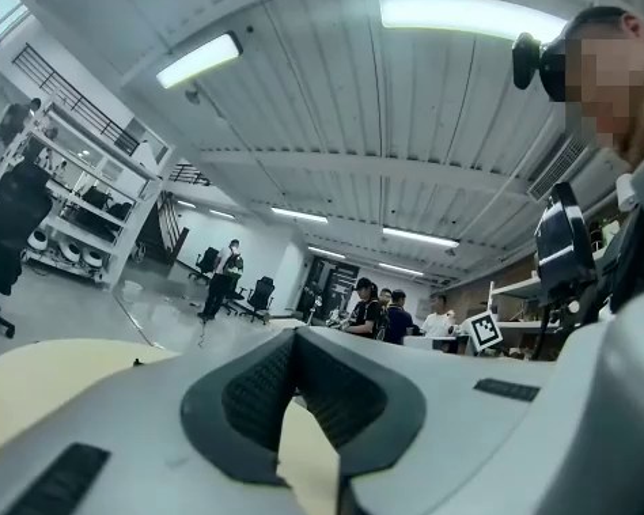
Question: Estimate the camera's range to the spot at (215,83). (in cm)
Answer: Approximately 157.3 centimeters.

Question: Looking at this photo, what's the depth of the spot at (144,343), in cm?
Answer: Approximately 174.2 centimeters.

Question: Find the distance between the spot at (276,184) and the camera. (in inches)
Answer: I'd say 145.1 inches.

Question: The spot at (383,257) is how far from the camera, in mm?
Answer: The depth is 5009 millimeters.

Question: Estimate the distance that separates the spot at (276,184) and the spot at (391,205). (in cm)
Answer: approx 215.7 centimeters

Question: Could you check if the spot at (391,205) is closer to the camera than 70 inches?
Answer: Nope.

